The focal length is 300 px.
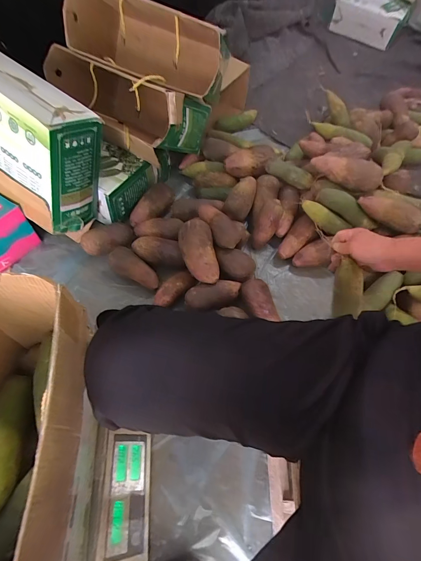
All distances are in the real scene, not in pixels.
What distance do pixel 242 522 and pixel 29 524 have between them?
1.450 feet

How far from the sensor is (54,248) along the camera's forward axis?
834mm

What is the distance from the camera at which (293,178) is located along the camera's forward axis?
93.0 cm

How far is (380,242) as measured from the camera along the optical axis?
1.595ft

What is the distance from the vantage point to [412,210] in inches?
29.58

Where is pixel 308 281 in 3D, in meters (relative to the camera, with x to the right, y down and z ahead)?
(0.278, 0.004, 0.851)

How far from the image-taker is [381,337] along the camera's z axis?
35.4 centimetres

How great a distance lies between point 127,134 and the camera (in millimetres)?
773

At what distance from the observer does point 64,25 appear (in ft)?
2.399

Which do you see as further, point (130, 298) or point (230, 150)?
point (230, 150)

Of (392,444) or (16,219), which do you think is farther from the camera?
(16,219)

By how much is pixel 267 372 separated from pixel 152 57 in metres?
1.097

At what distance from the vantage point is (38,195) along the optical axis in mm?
680

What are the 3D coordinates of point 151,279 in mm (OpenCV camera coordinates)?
(-153, -2, 776)

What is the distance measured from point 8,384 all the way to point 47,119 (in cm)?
48.5

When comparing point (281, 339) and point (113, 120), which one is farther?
point (113, 120)

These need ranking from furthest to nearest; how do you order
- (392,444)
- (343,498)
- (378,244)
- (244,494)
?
(244,494) > (378,244) > (343,498) > (392,444)

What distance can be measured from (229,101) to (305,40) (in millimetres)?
949

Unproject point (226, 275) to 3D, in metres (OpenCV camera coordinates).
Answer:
(0.042, -0.012, 0.774)

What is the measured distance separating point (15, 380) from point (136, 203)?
58.1cm

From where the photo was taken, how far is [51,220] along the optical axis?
28.07 inches

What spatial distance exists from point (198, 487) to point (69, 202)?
2.218ft

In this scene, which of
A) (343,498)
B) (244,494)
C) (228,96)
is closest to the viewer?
(343,498)
